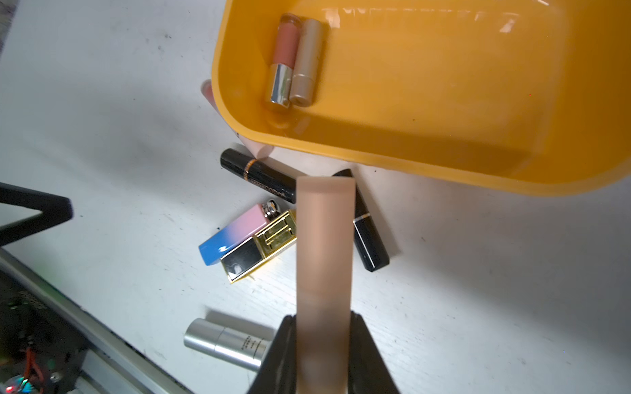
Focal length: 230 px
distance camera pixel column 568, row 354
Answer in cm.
around 15.0 centimeters
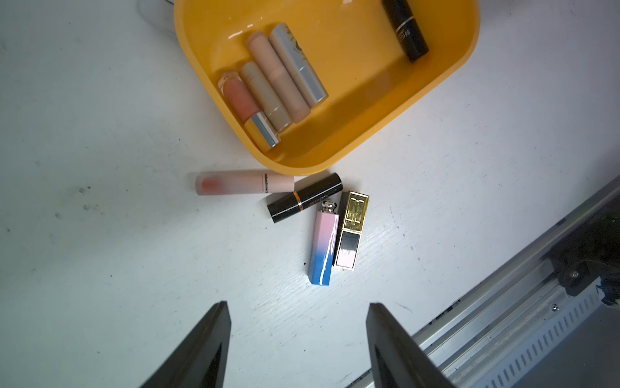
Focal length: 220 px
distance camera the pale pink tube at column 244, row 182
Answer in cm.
around 20.7 centimeters
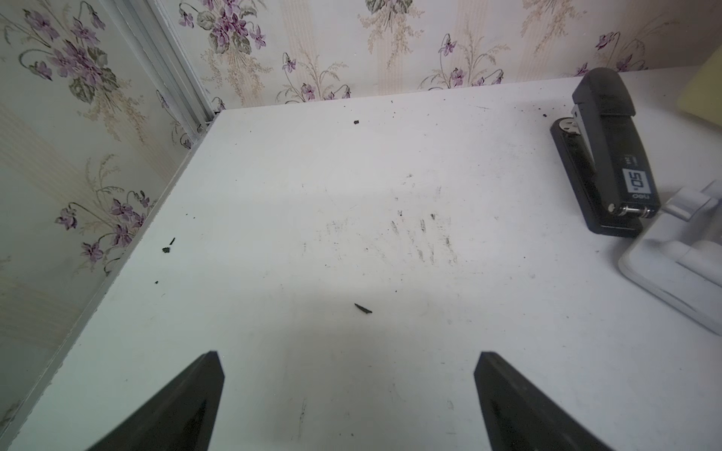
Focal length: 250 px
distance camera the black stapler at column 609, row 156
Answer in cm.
around 19.8 centimeters
